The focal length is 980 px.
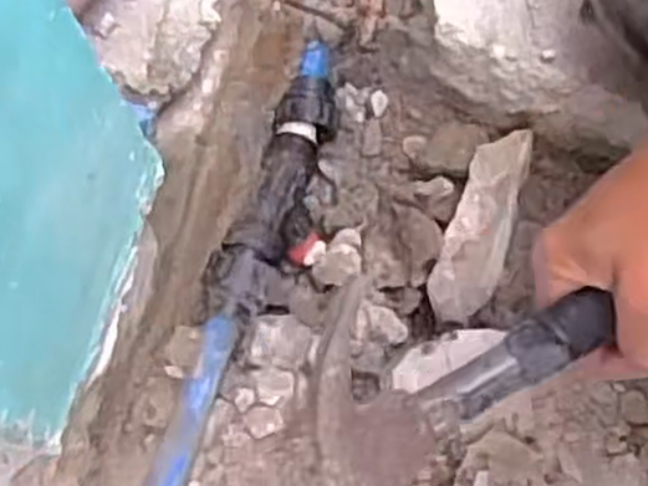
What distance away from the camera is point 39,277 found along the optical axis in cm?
46.3

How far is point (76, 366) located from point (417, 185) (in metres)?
0.271

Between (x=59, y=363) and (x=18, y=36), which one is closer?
(x=18, y=36)

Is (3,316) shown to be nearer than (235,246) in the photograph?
Yes

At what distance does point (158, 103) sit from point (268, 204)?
0.098 meters

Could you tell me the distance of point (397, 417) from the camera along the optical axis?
41.8 centimetres

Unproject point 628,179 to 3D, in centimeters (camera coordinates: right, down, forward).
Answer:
(13.4, -2.8, 42.3)

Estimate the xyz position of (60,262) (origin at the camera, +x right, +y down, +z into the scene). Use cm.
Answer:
(-12.3, 0.8, 47.9)

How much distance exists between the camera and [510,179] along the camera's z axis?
65.6 centimetres

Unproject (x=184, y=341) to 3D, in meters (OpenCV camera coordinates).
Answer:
(-0.088, 0.062, 0.650)

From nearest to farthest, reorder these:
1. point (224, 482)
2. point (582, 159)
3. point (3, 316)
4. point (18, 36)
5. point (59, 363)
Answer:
point (18, 36) < point (3, 316) < point (59, 363) < point (224, 482) < point (582, 159)

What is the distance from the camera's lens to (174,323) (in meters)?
0.662

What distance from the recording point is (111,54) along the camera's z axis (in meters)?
0.590

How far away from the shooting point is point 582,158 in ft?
2.240

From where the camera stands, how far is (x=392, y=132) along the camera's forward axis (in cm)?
71.0

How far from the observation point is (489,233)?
637 mm

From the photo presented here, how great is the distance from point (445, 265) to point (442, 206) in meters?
0.055

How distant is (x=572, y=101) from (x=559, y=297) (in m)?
0.229

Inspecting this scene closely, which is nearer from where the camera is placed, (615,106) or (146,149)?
(146,149)

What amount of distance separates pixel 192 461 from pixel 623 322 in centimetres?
29.3

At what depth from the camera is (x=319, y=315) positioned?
2.184 feet

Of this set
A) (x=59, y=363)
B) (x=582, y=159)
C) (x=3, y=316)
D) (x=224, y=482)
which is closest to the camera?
(x=3, y=316)

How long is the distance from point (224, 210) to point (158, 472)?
0.187 meters
